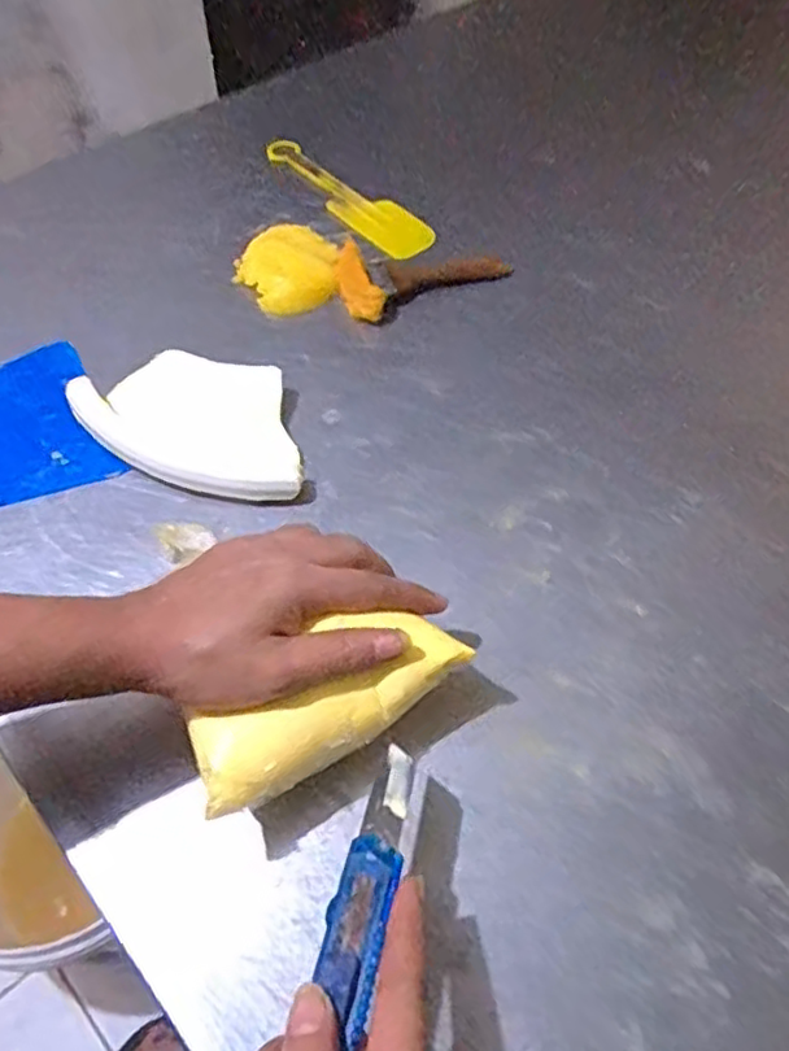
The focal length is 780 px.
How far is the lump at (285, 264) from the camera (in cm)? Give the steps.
Edge pixels: (234, 270), (335, 270)
Physical span across the view ≈ 7.7 cm
Span in the image = 335 − 234 = 101 px
Depth = focal length × physical span ÷ span in the image = 780 × 7.7 ÷ 101 = 59.5 cm
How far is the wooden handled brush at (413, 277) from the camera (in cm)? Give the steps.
Edge pixels: (338, 250), (512, 272)
Physical span across the view ≈ 13.1 cm
Span in the image = √((512 − 338)² + (272 − 250)²) = 175 px
Depth = focal length × physical span ÷ span in the image = 780 × 13.1 ÷ 175 = 58.4 cm
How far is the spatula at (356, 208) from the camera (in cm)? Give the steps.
Edge pixels: (267, 145), (426, 251)
Physical span across the view ≈ 16.2 cm
Span in the image = √((426 − 267)² + (251 − 145)²) = 191 px
Depth = focal length × physical span ÷ span in the image = 780 × 16.2 ÷ 191 = 66.2 cm
